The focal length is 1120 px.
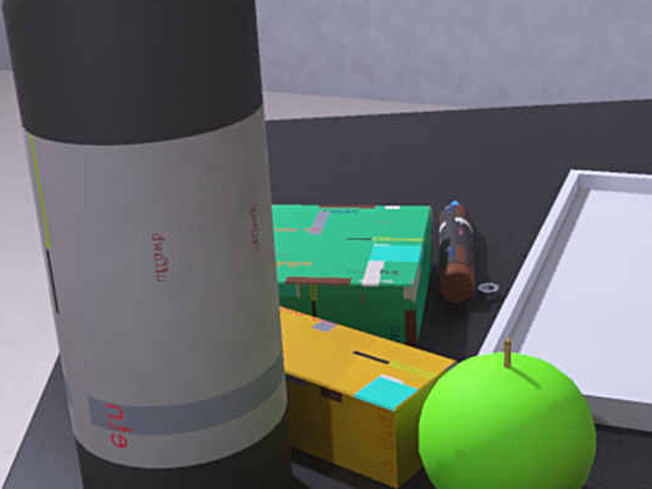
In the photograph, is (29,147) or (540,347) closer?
(29,147)

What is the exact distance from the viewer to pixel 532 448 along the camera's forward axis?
362 millimetres

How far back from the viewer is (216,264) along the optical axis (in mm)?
344

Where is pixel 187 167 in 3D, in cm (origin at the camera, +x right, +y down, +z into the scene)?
(-4.1, -2.3, 32.9)

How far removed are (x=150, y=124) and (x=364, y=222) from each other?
0.262 metres

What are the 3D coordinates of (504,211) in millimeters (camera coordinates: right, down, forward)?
(106, -19, 663)

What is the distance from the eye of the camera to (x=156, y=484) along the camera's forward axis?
368 mm

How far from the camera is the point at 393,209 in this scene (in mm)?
587

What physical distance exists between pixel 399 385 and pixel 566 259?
0.669 ft

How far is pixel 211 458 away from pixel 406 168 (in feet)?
1.332

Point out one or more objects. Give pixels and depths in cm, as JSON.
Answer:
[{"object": "marker", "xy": [456, 254], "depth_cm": 56.5}]

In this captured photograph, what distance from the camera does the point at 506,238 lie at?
626mm

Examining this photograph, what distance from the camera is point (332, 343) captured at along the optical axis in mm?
448

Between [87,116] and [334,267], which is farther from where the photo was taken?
[334,267]

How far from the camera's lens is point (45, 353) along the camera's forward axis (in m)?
1.941

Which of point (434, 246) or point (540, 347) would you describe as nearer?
point (540, 347)

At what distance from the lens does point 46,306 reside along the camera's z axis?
6.943ft

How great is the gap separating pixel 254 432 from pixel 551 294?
0.740 feet
